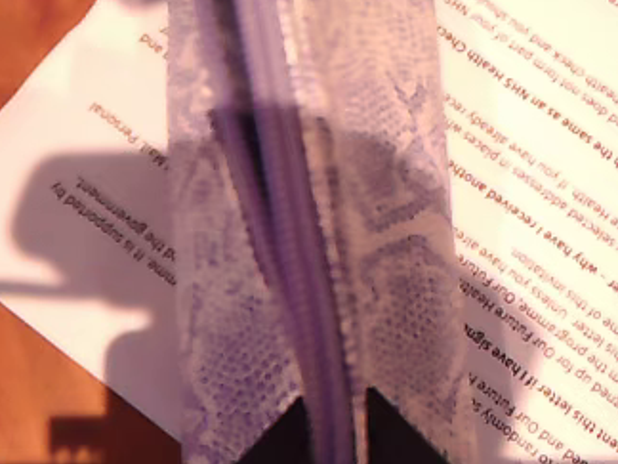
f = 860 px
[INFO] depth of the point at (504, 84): 0.205m
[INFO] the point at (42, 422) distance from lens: 0.194m
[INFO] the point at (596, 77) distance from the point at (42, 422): 0.151m
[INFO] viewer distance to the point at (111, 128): 0.204m
